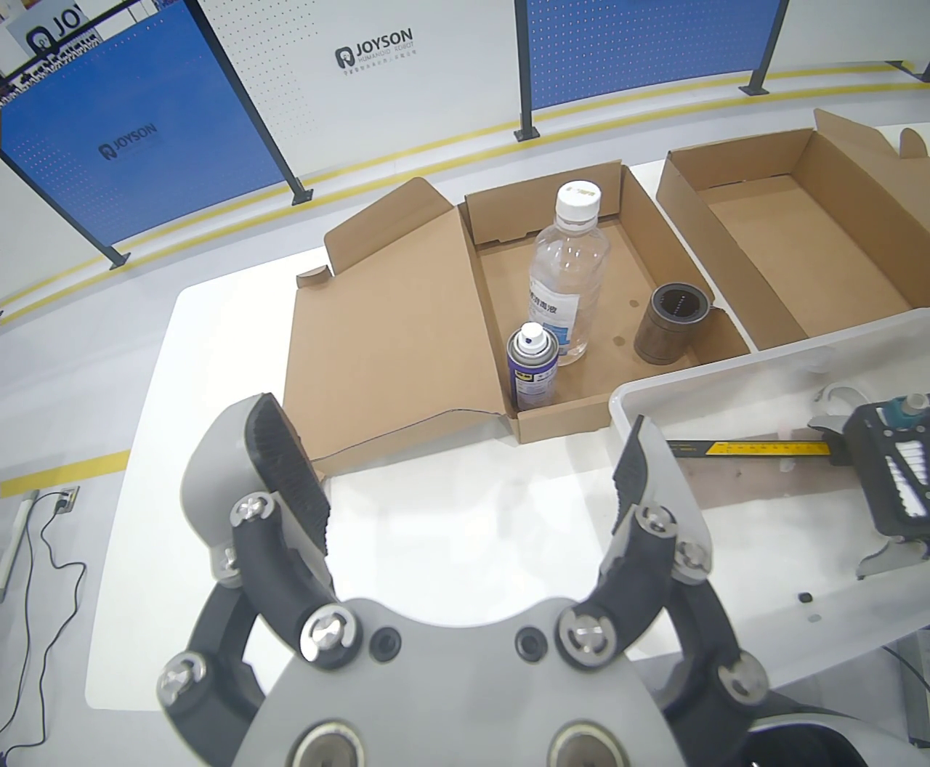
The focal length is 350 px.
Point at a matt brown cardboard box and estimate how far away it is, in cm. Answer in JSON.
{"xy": [395, 360], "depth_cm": 38.3}
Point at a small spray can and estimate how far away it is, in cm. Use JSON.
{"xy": [531, 347], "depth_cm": 28.2}
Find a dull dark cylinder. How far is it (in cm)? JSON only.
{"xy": [679, 307], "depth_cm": 33.3}
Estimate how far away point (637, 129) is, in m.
1.95
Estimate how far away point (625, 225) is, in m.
0.45
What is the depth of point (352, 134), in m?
2.05
